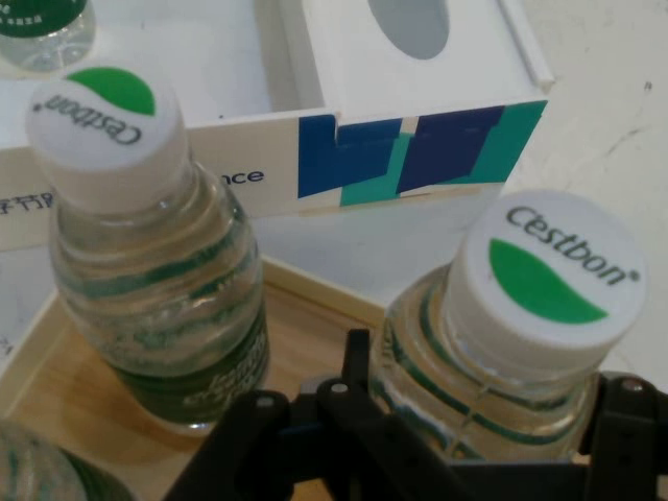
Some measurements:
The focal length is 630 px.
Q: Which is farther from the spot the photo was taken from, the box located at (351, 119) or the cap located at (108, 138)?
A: The box
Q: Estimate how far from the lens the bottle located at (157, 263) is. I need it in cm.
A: 15.5 cm
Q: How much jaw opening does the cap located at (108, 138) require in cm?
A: 3.0 cm
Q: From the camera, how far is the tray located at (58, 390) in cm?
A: 29.5 cm
